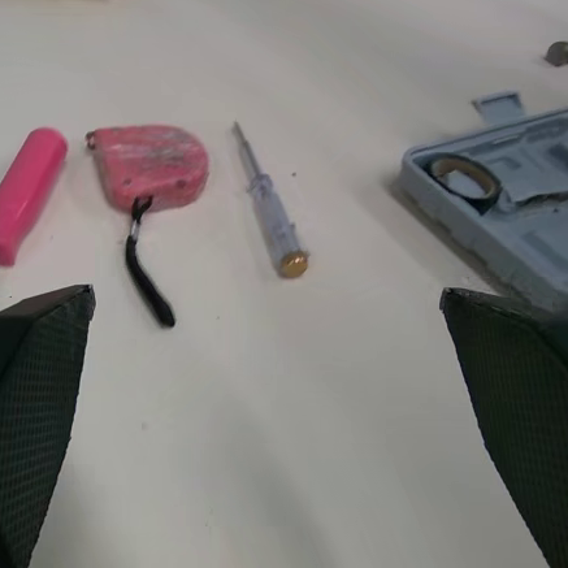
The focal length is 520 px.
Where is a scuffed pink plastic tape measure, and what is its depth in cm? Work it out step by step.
Position in the image: (18, 200)
Edges: (1, 186), (42, 207)
Apparent span = sqrt((42 - 1)^2 + (207 - 186)^2) = 46 px
Real span ≈ 2.0 cm
Depth = focal length * real span / apparent span = 520 * 2.0 / 46 = 22.6 cm
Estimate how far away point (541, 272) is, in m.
0.232
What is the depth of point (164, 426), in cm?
17.5
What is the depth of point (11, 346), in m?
0.069
